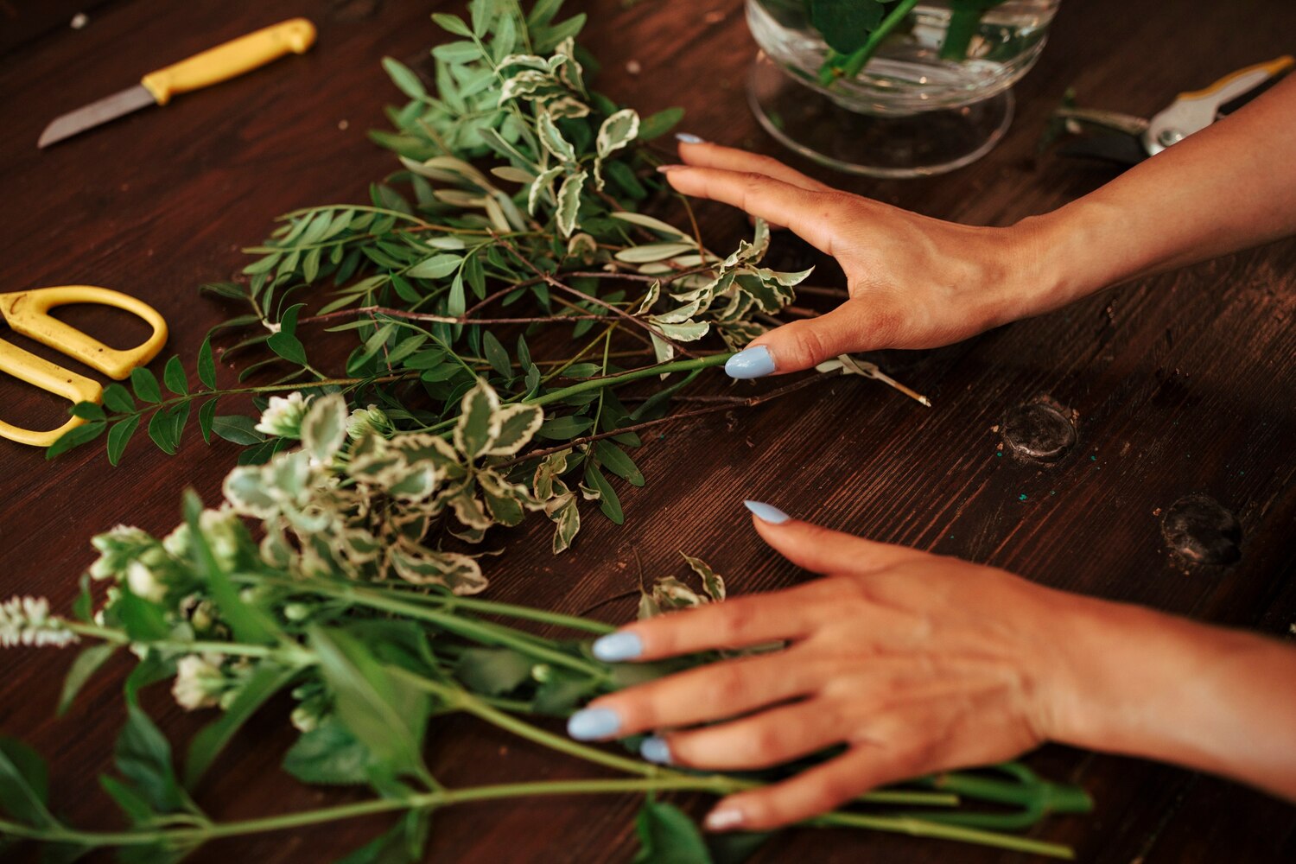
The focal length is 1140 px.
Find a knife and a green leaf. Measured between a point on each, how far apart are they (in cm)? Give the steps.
Knife: at (189, 75), depth ≈ 65.6 cm
Green leaf: at (372, 700), depth ≈ 37.8 cm
Gap across the image ≈ 34.1 cm
Depth gap = 65.6 - 37.8 = 27.8 cm
Distance = √(gap across the image² + depth gap²) = √(34.1² + 27.8²) = 44.0 cm
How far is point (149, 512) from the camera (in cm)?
50.4
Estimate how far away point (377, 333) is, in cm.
51.2
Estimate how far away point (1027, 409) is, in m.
0.529
